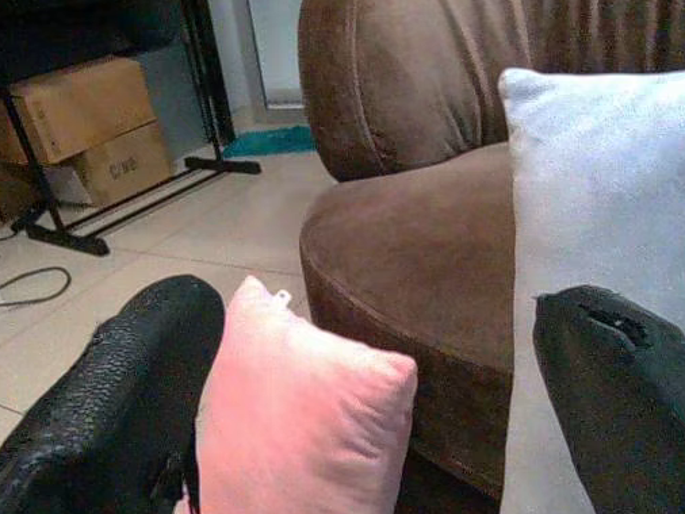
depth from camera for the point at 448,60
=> It's roughly 70.6 centimeters from the lens.
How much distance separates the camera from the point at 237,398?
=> The point at 237,398 sits about 51.4 centimeters away.
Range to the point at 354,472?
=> The camera is 43.3 centimeters from the point at 354,472.
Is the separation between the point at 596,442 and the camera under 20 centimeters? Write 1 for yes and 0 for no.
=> 1
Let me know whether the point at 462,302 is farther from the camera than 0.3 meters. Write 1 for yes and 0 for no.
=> 1
